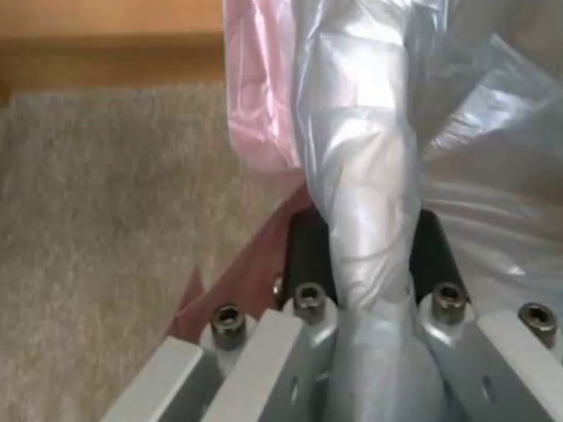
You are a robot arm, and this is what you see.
The distance from the camera to the surface at x=21, y=115 comes out to 41 centimeters.
From the lens, the surface at x=143, y=109 is about 41 centimeters away.
Taking depth into account, the surface at x=113, y=149 and the surface at x=143, y=109 are 4 centimeters apart.
The z-distance from the camera to the surface at x=45, y=306 is 36 centimeters.
The camera is separated from the surface at x=87, y=14 by 36 centimeters.
